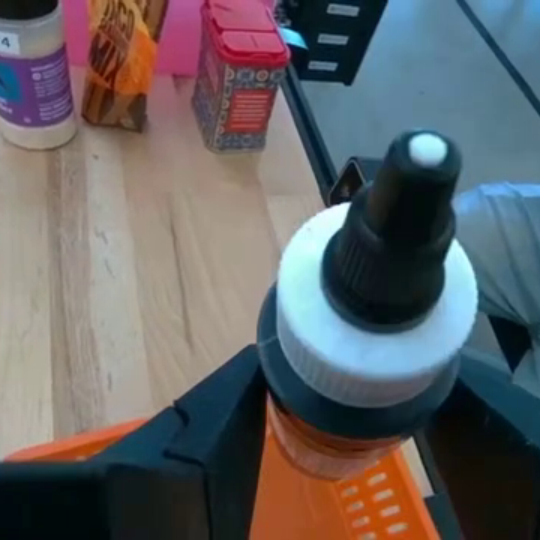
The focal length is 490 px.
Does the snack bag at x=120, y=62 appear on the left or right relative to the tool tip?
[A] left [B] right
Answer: A
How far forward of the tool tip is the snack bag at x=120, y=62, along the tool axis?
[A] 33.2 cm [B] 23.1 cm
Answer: B
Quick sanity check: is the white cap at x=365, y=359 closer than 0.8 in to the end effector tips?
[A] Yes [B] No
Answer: B
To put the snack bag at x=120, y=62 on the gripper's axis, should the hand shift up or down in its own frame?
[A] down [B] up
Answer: B
